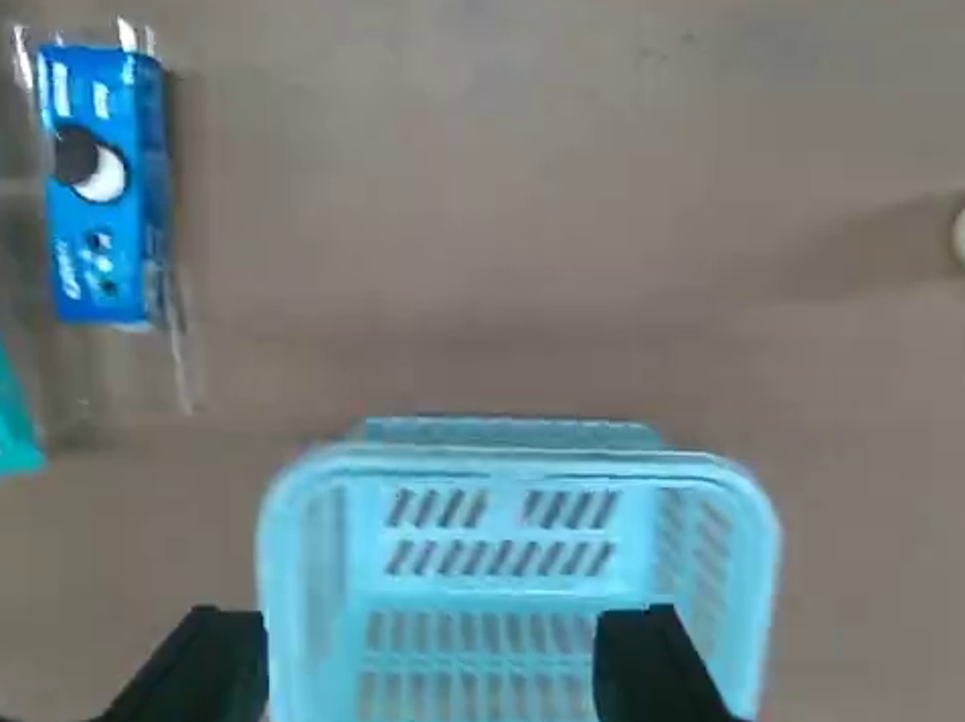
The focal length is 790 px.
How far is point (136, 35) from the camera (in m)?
0.556
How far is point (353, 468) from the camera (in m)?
0.461
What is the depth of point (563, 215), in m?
0.601
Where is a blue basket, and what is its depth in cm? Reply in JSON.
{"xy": [442, 559], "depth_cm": 67.8}
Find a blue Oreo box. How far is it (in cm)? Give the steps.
Pixel: (100, 94)
Edges: (98, 48), (116, 325)
Apparent size = sqrt((116 - 98)^2 + (325 - 48)^2) = 278 px
Real size ≈ 17.5 cm
Distance from the camera = focal length * real size / apparent size = 790 * 17.5 / 278 = 49.7 cm
